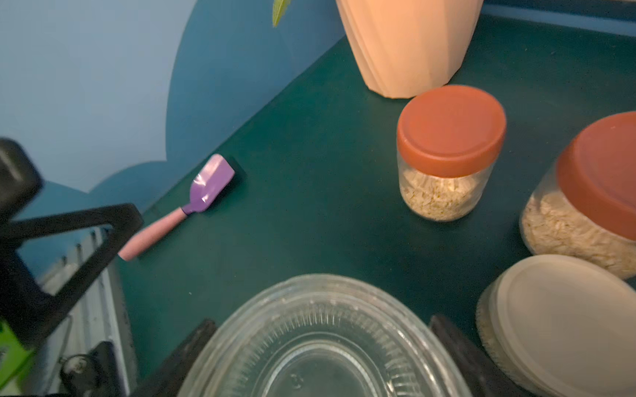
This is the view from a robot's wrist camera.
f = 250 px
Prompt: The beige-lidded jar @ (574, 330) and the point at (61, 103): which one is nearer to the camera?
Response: That would be the beige-lidded jar @ (574, 330).

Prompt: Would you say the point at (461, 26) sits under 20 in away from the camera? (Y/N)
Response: Y

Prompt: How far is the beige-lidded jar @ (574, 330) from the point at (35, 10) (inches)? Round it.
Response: Roughly 24 in in a straight line.

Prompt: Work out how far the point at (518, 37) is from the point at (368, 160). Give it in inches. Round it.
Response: Just about 12 in.

